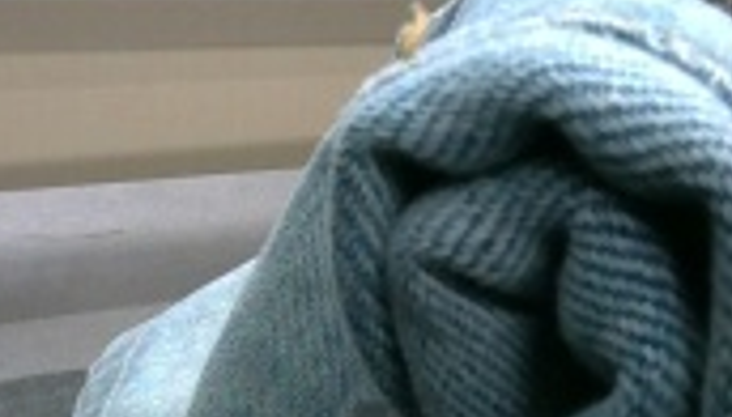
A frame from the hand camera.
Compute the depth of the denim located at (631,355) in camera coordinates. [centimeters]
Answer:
6.0 centimeters.
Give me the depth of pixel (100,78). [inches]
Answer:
64.8 inches.
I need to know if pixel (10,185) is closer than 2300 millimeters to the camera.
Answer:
Yep.
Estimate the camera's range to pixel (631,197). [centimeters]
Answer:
6.2 centimeters.
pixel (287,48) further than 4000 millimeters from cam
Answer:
Nope.
